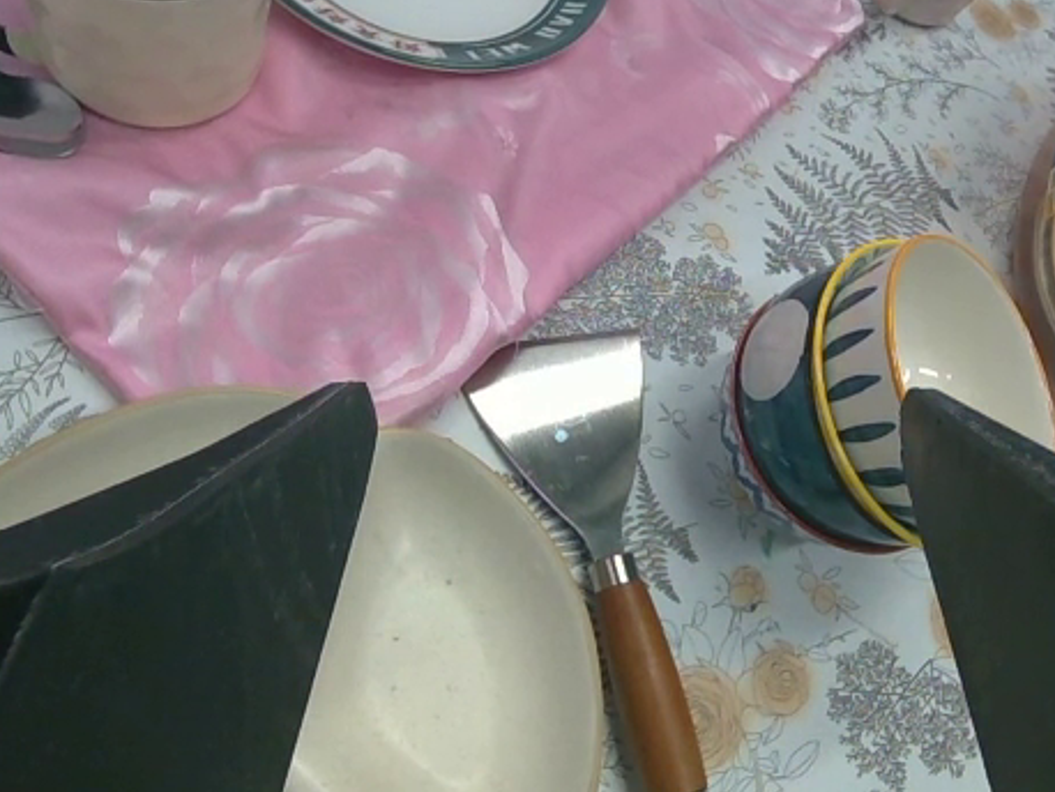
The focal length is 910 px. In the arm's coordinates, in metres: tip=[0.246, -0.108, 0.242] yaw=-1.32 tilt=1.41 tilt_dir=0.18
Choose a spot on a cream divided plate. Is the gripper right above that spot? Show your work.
Cream divided plate: at (454, 717)
Spot straight below the gripper: (406, 615)
Error right in the picture ≈ 0.020 m
Error up in the picture ≈ -0.031 m
Picture right, in the arm's axes = (cos(yaw), sin(yaw)) = (cos(-1.32), sin(-1.32)) = (0.248, -0.969)
Picture up, in the arm's axes = (-sin(yaw), cos(yaw)) = (0.969, 0.248)
Move = error right · picture right + error up · picture up = 0.020 · (0.248, -0.969) + (-0.031) · (0.969, 0.248) = (-0.025, -0.027) m
New position = tip + move = (0.246, -0.108) + (-0.025, -0.027) = (0.221, -0.135) m
Distance to move = √((-0.025)² + (-0.027)²) = 0.037 m
Lined up (within 0.02 m)? 0.037 ≥ 0.02, so no
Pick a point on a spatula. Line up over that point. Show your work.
Spatula: at (556, 404)
Spot straight below the gripper: (406, 615)
Error right in the picture ≈ 0.054 m
Error up in the picture ≈ 0.095 m
Picture right, in the arm's axes = (cos(yaw), sin(yaw)) = (cos(-1.32), sin(-1.32)) = (0.248, -0.969)
Picture up, in the arm's axes = (-sin(yaw), cos(yaw)) = (0.969, 0.248)
Move = error right · picture right + error up · picture up = 0.054 · (0.248, -0.969) + 0.095 · (0.969, 0.248) = (0.105, -0.029) m
New position = tip + move = (0.246, -0.108) + (0.105, -0.029) = (0.351, -0.137) m
Distance to move = √(0.105² + (-0.029)²) = 0.109 m
Lined up already (within 0.02 m)? 0.109 ≥ 0.02, so no
